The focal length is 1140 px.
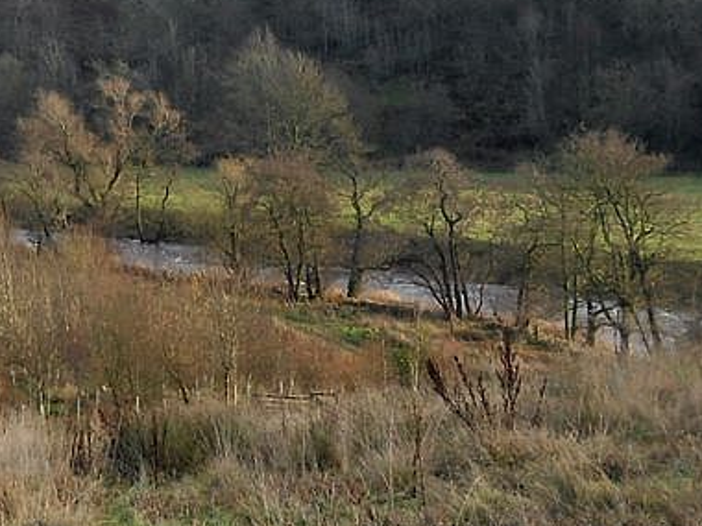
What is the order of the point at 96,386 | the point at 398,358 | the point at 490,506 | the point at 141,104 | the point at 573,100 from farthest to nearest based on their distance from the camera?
the point at 573,100 → the point at 141,104 → the point at 398,358 → the point at 96,386 → the point at 490,506

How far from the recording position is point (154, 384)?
44.1ft

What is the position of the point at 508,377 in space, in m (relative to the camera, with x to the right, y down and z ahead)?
(1.31, 0.96, 9.68)

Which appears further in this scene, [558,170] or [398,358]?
[558,170]

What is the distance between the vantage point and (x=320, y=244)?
123 ft

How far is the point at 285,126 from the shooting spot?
154 feet

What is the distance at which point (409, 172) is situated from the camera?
39593mm

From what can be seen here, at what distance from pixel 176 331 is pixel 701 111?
55.9 meters

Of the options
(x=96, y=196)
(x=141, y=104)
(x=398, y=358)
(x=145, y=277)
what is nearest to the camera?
(x=145, y=277)

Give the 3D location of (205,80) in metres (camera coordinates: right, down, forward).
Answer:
(-9.06, -11.37, 70.49)

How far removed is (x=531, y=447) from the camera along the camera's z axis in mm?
8520

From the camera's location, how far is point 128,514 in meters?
7.00

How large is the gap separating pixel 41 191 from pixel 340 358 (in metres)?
25.8

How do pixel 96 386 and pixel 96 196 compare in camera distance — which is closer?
pixel 96 386

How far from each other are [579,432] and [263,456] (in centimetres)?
263

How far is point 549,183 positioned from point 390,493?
1082 inches

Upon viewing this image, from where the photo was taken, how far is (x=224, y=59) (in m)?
72.4

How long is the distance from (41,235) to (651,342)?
20095 millimetres

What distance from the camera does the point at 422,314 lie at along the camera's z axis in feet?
113

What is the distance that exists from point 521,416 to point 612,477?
200 centimetres

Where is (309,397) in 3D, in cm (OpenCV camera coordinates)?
(-41, 130, 1097)

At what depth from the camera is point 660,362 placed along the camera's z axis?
14.6m

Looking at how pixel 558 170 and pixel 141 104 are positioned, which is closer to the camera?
pixel 558 170
